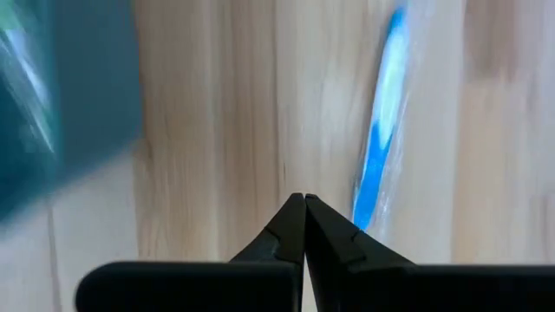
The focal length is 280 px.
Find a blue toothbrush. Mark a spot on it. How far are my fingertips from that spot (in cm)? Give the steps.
Where the fingertips would meet: pixel (305, 204), depth ≈ 10.9 cm
Blue toothbrush: pixel (388, 98), depth ≈ 14.6 cm
Ahead = object depth − fingertip depth = 14.6 − 10.9 = 3.7 cm
Right of the fingertips ≈ 4.7 cm
Down from the fingertips ≈ -4.9 cm
Straight-line distance = √(ahead² + right² + down²) = √(3.7² + 4.7² + (-4.9)²) = 7.7 cm
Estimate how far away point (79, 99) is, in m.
0.138
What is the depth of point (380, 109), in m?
0.147
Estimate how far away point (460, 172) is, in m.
0.152
